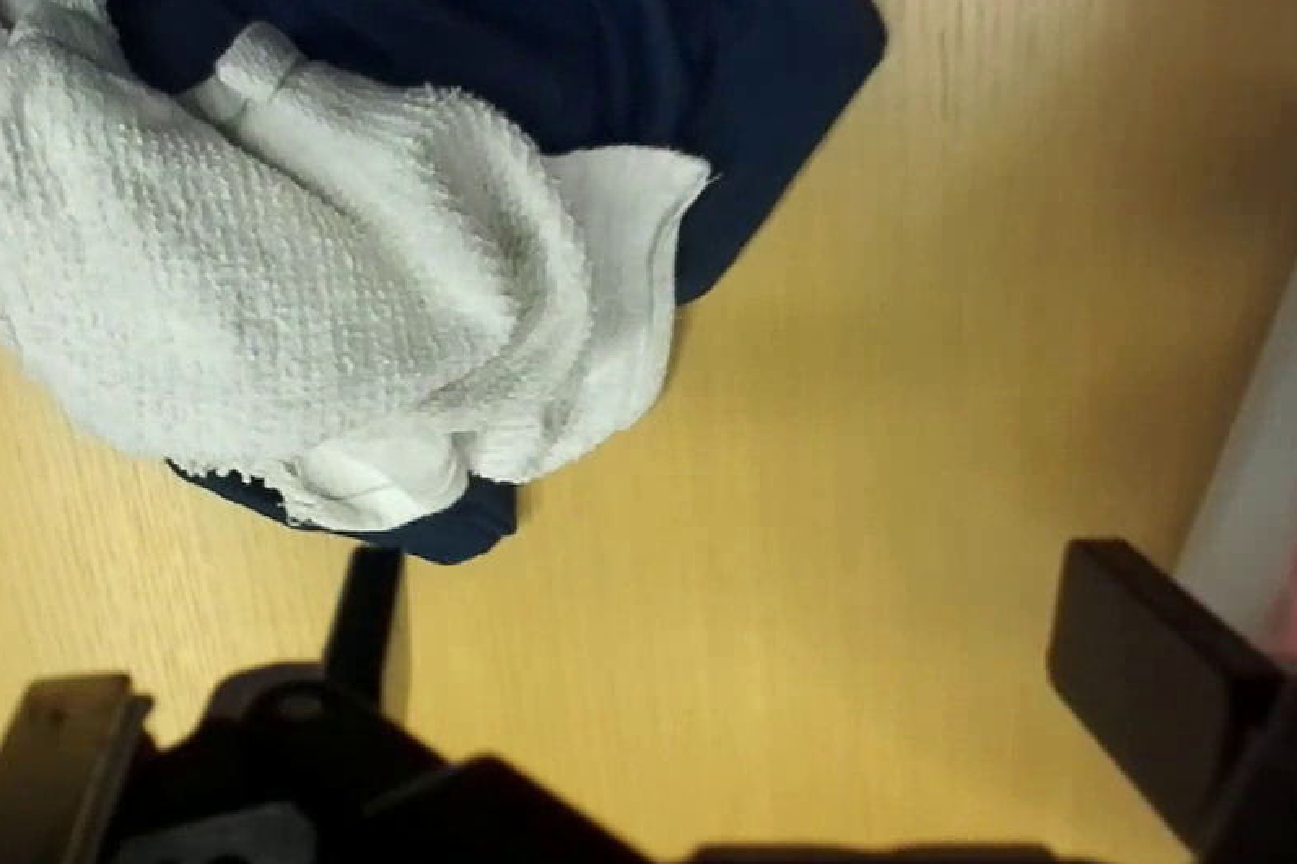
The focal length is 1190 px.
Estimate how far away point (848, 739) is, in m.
0.458
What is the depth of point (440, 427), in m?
0.378
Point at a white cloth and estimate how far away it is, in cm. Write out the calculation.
Position in the image: (319, 293)
Opposite edges: (127, 450), (287, 41)
Size in pixels = √((287 - 127)² + (450 - 41)²) = 439 px
Real size ≈ 12.1 cm
Depth = focal length × real size / size in pixels = 1190 × 12.1 / 439 = 32.8 cm
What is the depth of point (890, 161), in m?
0.385
